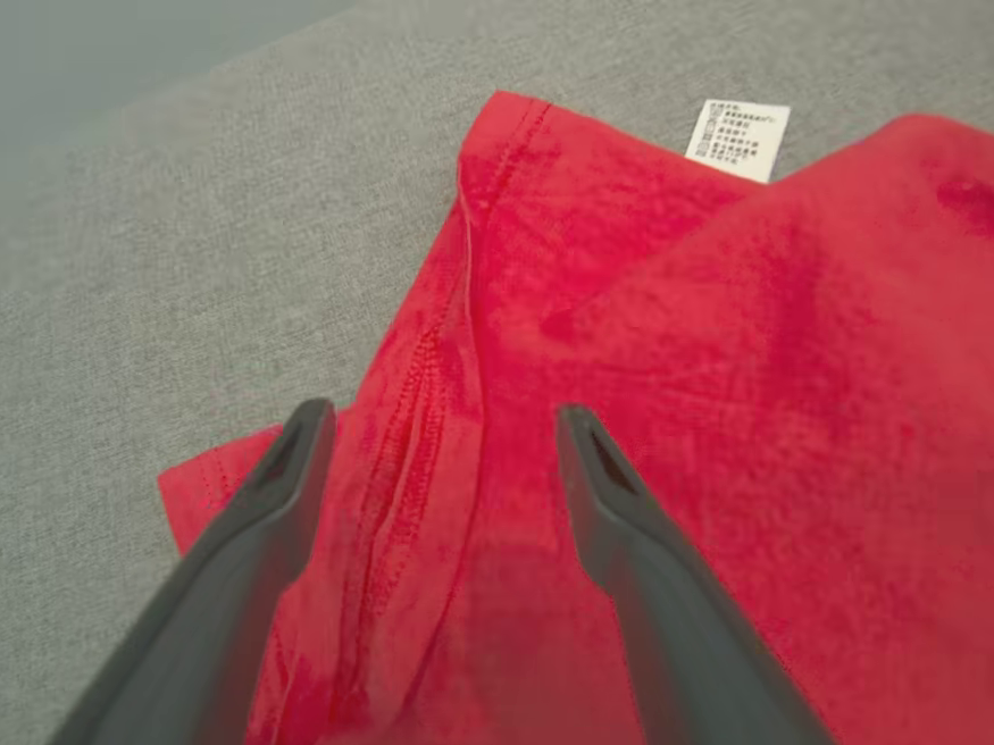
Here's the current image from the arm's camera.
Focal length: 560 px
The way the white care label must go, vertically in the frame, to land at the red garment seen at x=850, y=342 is down.
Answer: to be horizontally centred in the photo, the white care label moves left.
